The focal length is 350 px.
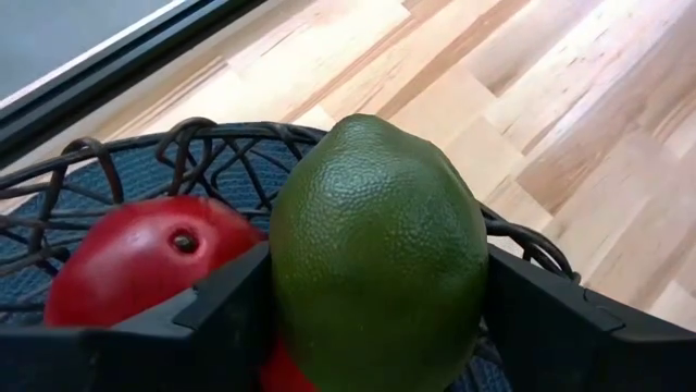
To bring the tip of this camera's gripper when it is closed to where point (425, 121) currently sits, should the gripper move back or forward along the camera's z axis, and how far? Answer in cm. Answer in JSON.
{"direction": "forward", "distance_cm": 15.4}

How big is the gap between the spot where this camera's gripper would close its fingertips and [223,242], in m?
0.06

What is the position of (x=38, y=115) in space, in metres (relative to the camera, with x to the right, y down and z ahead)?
(-0.201, -0.053, 0.225)

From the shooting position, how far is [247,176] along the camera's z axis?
23.0 centimetres

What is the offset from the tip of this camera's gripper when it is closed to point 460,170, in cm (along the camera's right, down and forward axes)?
(7.0, -4.0, 14.5)

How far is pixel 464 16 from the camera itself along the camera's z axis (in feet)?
0.96

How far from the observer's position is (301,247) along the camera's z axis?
89 millimetres

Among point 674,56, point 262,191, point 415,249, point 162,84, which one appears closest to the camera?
point 415,249

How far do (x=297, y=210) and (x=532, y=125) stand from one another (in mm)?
244

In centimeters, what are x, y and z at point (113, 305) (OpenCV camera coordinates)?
(-7.2, 3.3, 10.7)

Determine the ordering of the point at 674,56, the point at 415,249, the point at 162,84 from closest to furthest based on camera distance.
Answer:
the point at 415,249
the point at 162,84
the point at 674,56

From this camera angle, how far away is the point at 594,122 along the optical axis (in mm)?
277

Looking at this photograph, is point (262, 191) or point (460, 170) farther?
point (460, 170)

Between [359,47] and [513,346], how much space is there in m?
0.25

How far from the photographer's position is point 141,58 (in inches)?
9.66

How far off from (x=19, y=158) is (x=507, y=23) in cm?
37.4

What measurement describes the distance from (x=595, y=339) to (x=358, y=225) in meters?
0.05

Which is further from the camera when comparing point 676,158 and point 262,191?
point 676,158

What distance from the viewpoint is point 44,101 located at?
23.0 centimetres

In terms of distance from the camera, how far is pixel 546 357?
0.07m

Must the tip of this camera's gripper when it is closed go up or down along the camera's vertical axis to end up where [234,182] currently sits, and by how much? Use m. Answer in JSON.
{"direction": "up", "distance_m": 0.030}

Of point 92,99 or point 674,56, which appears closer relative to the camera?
point 92,99

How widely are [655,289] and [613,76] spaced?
0.566 feet

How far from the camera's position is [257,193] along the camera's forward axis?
227mm

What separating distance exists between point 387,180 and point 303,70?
0.20 meters

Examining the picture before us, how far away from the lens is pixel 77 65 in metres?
0.24

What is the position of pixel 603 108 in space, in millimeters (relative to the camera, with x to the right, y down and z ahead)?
(205, -73, 282)
